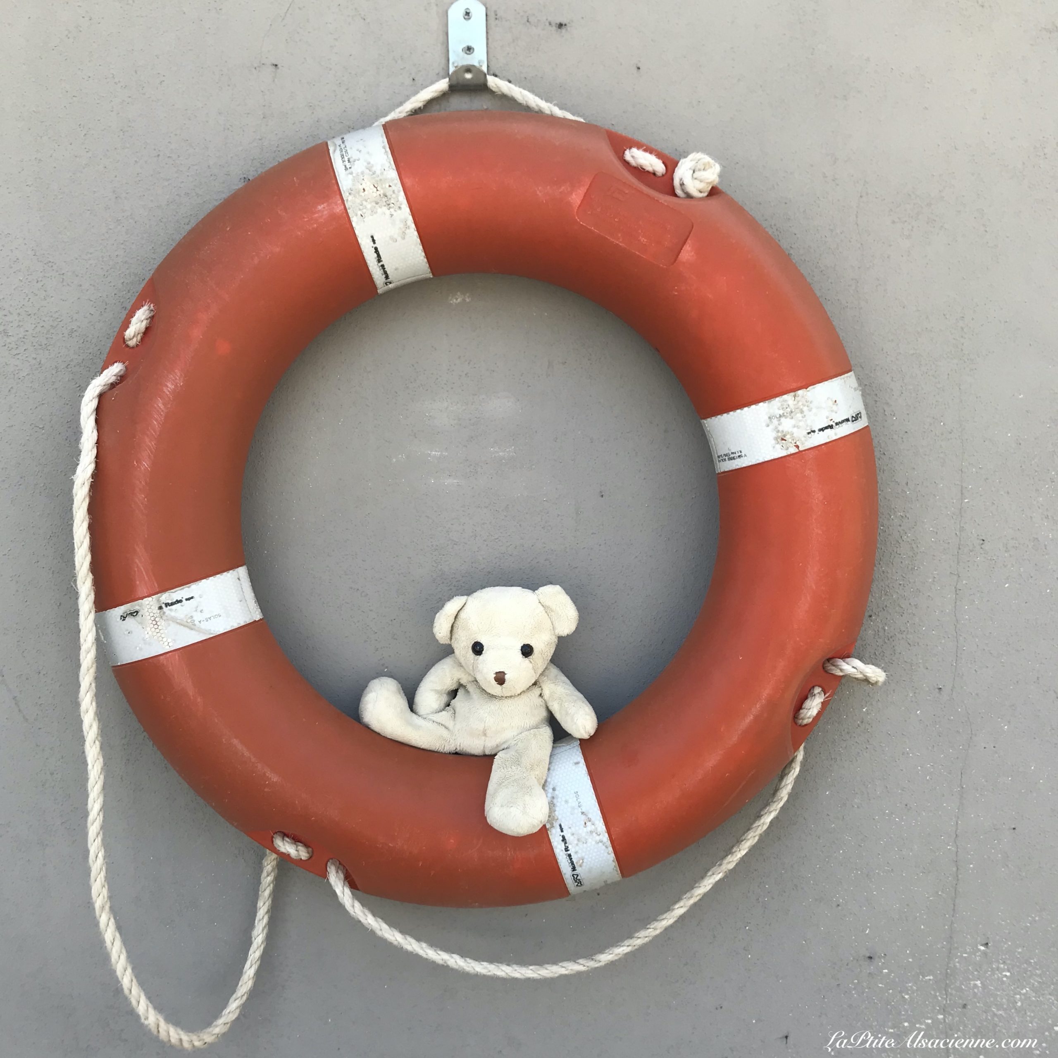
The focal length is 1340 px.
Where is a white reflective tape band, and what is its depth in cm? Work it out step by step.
Location: (378, 208)
Edge pixels: (352, 133), (403, 282)
Size in pixels = √((403 - 352)² + (282 - 133)²) = 157 px
Real size ≈ 14.6 cm
Depth = focal length · real size / size in pixels = 1340 · 14.6 / 157 = 124.6 cm
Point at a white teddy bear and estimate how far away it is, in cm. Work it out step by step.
Location: (493, 696)
Edge pixels: (489, 821), (501, 588)
Size in pixels = √((501 - 489)² + (821 - 588)²) = 233 px
Real size ≈ 22.4 cm
Depth = focal length · real size / size in pixels = 1340 · 22.4 / 233 = 128.8 cm
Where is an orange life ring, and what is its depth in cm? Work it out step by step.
Location: (567, 246)
Edge pixels: (97, 607), (853, 385)
Size in pixels = √((853 - 97)² + (607 - 385)²) = 788 px
Real size ≈ 73.5 cm
Depth = focal length · real size / size in pixels = 1340 · 73.5 / 788 = 125.0 cm
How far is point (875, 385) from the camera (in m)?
1.365
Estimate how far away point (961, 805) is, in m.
1.361
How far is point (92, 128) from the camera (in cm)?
134.0
